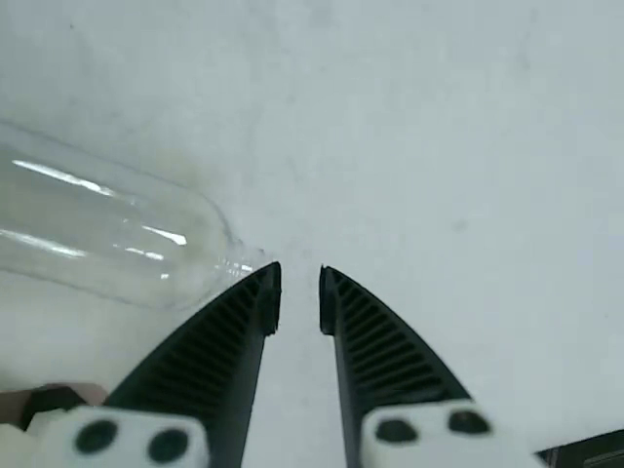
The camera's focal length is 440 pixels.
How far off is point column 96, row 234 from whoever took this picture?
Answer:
Close to 0.165 m.
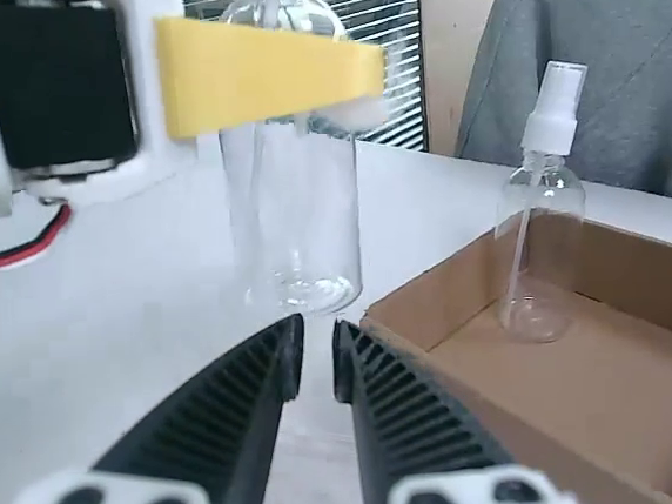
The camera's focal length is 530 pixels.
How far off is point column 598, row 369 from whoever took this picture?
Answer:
Close to 0.301 m.
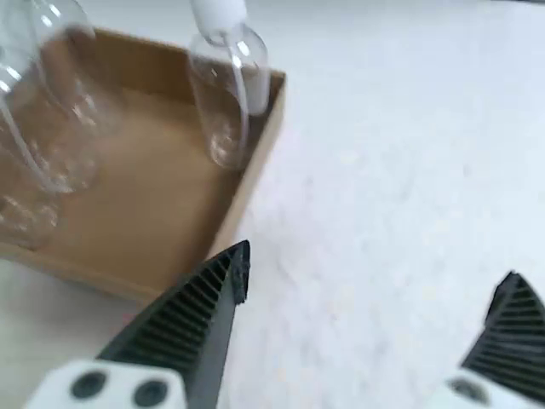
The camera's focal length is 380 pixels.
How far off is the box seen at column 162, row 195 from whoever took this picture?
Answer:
Close to 0.260 m.
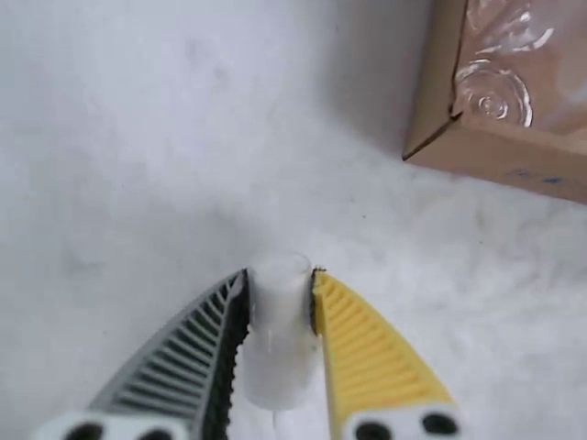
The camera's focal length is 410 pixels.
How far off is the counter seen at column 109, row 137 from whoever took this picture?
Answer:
Close to 0.172 m.
